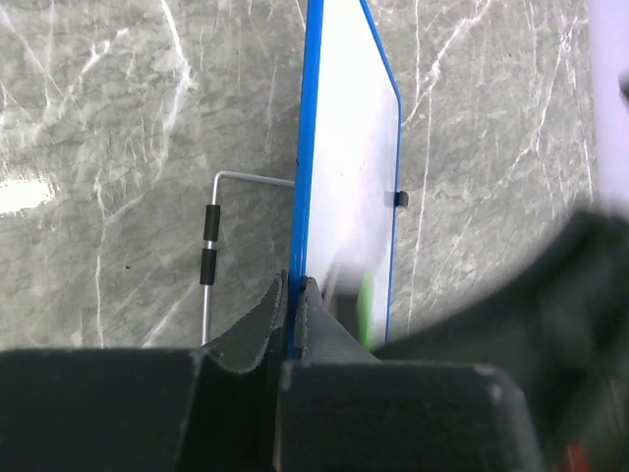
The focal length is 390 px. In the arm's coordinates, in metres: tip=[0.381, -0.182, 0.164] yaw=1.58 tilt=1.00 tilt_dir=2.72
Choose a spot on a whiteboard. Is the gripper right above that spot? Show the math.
Whiteboard: pixel (346, 177)
Where the gripper would land: (190, 259)
Gap right in the picture ≈ 0.043 m
Gap up in the picture ≈ 0.048 m
Picture right, in the arm's axes = (cos(yaw), sin(yaw)) = (cos(1.58), sin(1.58)) = (-0.009, 1.000)
Picture up, in the arm's axes = (-sin(yaw), cos(yaw)) = (-1.000, -0.009)
Move = gap right · picture right + gap up · picture up = 0.043 · (-0.009, 1.000) + 0.048 · (-1.000, -0.009) = (-0.048, 0.043) m
New position = tip + move = (0.381, -0.182) + (-0.048, 0.043) = (0.333, -0.139) m
Length of the move = √((-0.048)² + 0.043²) = 0.064 m
Lined up (within 0.02 m)? 0.064 ≥ 0.02, so no
